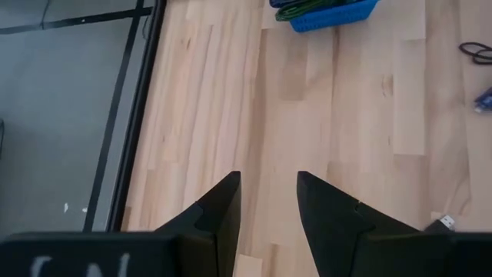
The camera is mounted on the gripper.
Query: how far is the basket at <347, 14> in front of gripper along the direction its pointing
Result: Around 14.0 inches forward.
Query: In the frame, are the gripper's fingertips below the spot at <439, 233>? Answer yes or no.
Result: No.
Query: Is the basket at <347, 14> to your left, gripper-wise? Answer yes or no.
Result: No
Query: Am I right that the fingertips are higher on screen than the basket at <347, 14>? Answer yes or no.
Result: No.
